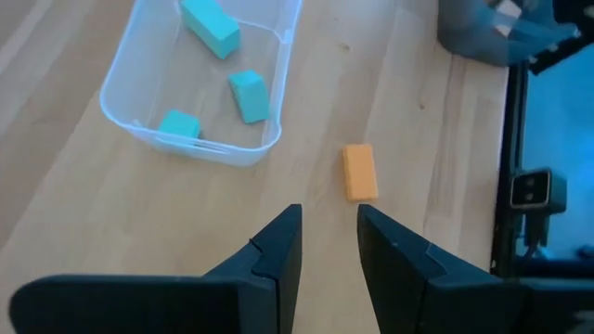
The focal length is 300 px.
Let me know the depth of the orange block at pixel x=359, y=172.
A) 199 mm B) 330 mm C) 548 mm D) 909 mm
B) 330 mm
Let me know the depth of the spot at x=133, y=40.
A) 267 mm B) 455 mm C) 775 mm
A) 267 mm
Let me know the depth of the spot at x=518, y=167.
A) 785 mm B) 389 mm C) 1584 mm
B) 389 mm
Let me know the depth of the spot at x=459, y=33.
A) 272 mm B) 387 mm
B) 387 mm
